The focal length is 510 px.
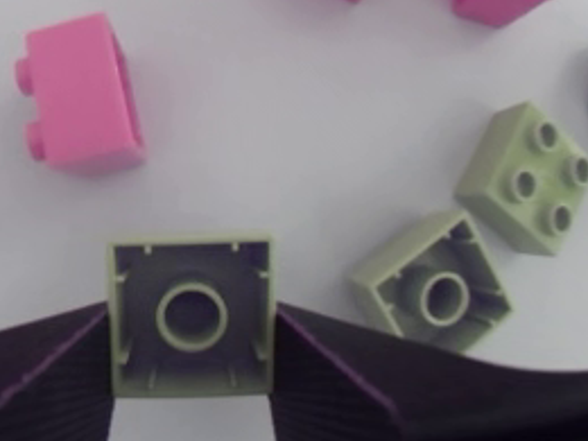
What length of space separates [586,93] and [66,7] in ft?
0.568

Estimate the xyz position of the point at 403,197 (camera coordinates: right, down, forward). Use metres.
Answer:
(0.031, -0.006, 0.143)

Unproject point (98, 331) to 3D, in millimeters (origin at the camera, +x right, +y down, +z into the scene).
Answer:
(-33, 20, 83)

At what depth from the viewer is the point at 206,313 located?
0.095m

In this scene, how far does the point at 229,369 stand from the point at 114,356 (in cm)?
2.2

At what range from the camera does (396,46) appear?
0.143 meters

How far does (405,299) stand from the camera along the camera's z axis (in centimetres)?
12.4

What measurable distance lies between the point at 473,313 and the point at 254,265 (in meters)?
0.066

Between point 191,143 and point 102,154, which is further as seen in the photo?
point 191,143

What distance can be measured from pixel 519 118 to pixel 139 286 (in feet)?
0.354

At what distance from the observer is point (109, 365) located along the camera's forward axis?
0.091 meters

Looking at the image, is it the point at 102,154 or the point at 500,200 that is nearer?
the point at 102,154

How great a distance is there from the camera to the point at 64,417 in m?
0.064

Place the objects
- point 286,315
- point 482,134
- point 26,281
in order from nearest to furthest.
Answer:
point 286,315 → point 26,281 → point 482,134

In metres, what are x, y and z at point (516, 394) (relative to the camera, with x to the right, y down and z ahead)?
(0.025, 0.019, 0.051)

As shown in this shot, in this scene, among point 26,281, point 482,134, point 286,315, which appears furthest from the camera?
point 482,134

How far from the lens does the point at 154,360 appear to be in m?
0.094

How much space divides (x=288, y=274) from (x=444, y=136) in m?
0.061

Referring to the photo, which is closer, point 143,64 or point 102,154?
point 102,154

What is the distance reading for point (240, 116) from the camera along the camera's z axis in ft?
0.442

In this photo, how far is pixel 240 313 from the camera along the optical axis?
0.317ft

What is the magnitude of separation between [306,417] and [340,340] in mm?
14

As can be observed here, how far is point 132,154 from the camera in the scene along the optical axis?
11.2cm
